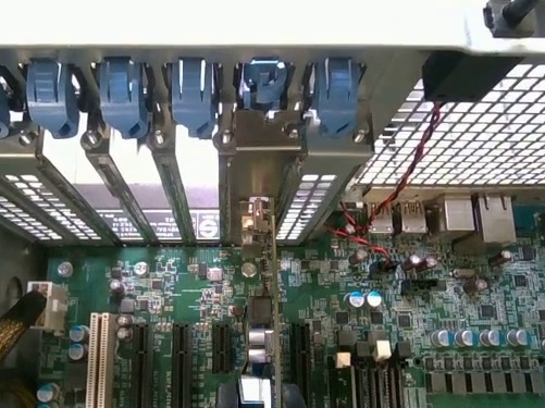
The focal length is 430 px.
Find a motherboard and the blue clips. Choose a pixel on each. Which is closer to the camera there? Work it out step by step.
Motherboard: pixel (444, 316), depth ≈ 22.9 cm
Blue clips: pixel (195, 91), depth ≈ 11.9 cm
Comparison: 11.9 < 22.9
Answer: blue clips
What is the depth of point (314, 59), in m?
0.114
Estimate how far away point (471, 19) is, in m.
0.093
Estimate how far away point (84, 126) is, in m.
0.131
